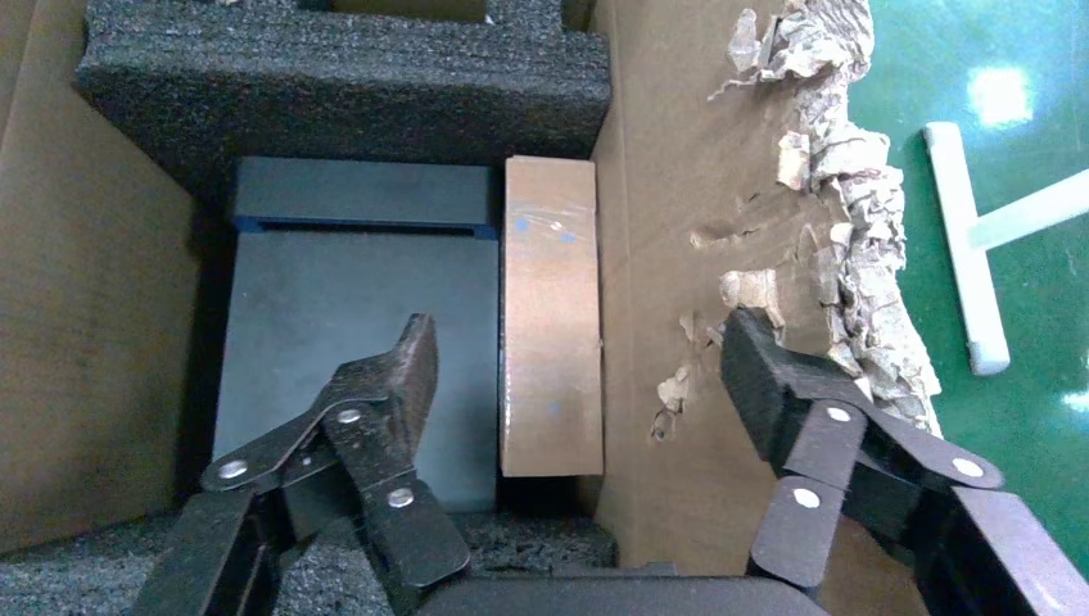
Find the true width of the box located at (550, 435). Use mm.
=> 55
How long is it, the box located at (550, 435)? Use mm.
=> 184
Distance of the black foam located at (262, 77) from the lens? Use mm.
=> 284
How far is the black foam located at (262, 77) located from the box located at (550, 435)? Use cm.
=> 24.1
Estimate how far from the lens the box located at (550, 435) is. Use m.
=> 0.313
